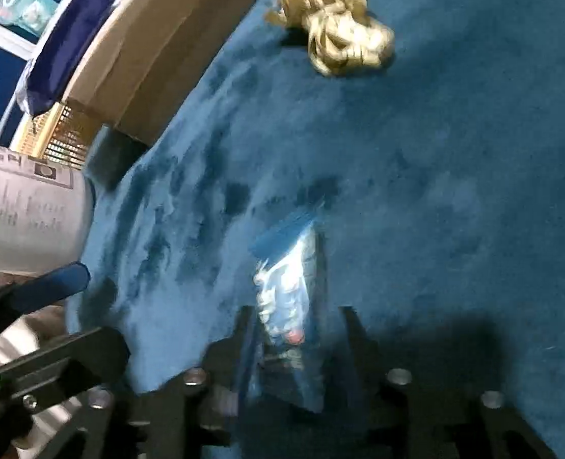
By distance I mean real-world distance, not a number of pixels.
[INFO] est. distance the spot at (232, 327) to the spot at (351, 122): 11.4 centimeters
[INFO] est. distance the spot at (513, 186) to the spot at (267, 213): 11.4 centimeters
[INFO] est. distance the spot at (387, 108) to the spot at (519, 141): 6.5 centimeters
